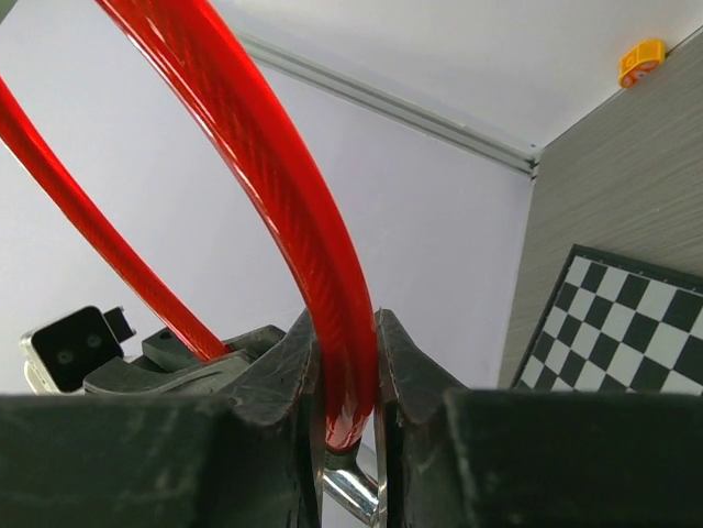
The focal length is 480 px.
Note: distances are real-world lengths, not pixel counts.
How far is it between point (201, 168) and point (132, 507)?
2.653 feet

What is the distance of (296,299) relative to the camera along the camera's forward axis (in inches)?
30.37

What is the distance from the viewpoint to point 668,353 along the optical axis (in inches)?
16.60

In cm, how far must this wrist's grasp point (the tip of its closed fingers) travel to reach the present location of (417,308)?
68.1

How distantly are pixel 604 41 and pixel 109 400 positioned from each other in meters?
0.774

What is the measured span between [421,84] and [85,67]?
1.835ft

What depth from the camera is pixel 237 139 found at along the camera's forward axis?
7.8cm

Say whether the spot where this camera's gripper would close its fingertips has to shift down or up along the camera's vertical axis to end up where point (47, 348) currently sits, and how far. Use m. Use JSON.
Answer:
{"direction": "down", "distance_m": 0.030}

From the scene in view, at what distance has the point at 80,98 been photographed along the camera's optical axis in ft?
2.511

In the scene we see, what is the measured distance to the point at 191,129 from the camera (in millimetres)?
797

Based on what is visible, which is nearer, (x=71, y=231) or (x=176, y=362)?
(x=176, y=362)

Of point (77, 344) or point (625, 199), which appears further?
point (625, 199)

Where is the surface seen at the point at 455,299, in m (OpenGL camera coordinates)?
(0.184, -0.063, -0.838)

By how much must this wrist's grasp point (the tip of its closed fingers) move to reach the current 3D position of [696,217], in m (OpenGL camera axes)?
(0.348, 0.065, -0.317)

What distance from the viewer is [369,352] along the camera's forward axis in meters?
0.105

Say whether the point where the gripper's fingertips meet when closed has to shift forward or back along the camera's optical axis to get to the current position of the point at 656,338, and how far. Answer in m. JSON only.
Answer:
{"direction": "forward", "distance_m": 0.290}

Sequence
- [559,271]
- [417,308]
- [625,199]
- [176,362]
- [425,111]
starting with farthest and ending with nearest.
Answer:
[425,111] > [417,308] > [559,271] > [625,199] > [176,362]

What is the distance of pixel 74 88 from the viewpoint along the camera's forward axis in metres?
0.766

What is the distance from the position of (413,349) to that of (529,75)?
75.1cm

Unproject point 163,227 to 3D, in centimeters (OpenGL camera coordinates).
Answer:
(-29.4, 5.8, -74.8)

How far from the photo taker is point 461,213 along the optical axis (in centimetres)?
88.2

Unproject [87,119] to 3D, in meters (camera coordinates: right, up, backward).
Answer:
(-0.420, 0.230, -0.760)

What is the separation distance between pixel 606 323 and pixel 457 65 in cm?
47.3

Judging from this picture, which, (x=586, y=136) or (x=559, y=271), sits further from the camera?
(x=586, y=136)

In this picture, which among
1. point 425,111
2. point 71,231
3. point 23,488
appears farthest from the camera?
point 425,111

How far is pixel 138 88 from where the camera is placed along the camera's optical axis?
792 millimetres

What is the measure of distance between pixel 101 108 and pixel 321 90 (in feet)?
1.207
